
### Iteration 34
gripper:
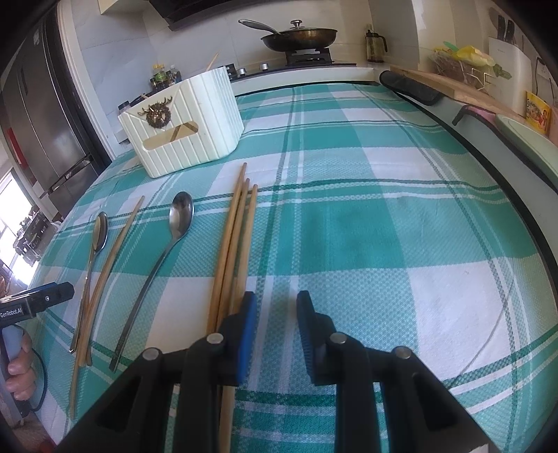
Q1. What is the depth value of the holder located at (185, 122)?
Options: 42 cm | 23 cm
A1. 23 cm

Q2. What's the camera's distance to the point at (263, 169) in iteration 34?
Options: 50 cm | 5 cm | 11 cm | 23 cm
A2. 23 cm


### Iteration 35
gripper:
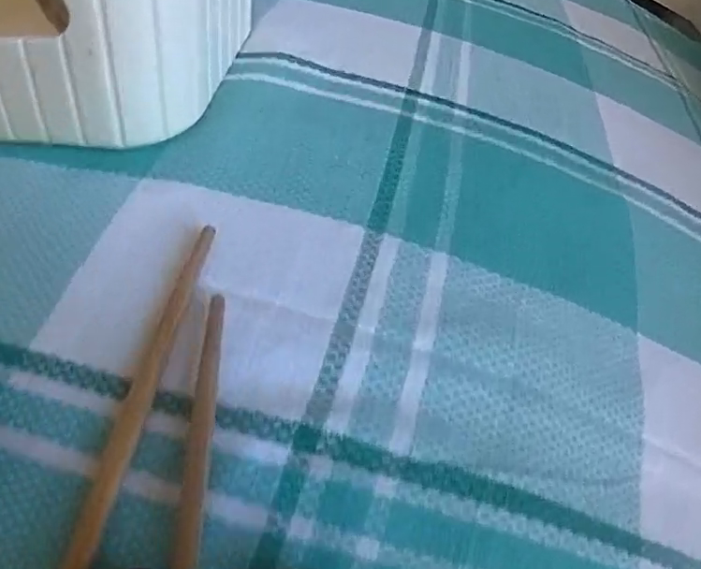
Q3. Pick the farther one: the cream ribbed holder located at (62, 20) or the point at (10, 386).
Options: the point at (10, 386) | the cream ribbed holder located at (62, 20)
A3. the cream ribbed holder located at (62, 20)

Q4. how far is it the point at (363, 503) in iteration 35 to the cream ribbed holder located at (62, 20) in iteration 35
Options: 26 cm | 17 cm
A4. 17 cm

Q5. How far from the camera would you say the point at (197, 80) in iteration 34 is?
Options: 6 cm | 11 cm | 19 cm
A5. 19 cm

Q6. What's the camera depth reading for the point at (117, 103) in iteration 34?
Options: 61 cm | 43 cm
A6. 61 cm

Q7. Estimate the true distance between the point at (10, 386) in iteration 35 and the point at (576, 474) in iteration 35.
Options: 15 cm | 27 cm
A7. 15 cm

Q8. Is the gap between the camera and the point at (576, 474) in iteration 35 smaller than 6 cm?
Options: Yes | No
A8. No

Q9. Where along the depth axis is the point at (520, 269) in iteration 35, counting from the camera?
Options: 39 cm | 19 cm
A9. 19 cm

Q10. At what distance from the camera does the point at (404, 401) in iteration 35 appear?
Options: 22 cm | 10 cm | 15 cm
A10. 15 cm

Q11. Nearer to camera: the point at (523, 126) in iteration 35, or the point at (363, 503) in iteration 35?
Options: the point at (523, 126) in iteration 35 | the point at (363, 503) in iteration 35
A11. the point at (363, 503) in iteration 35

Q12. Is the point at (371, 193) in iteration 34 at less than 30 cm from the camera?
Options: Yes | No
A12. Yes

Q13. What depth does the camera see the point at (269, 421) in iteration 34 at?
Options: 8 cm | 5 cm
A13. 8 cm

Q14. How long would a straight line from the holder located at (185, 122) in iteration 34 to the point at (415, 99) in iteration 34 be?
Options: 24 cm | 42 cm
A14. 42 cm

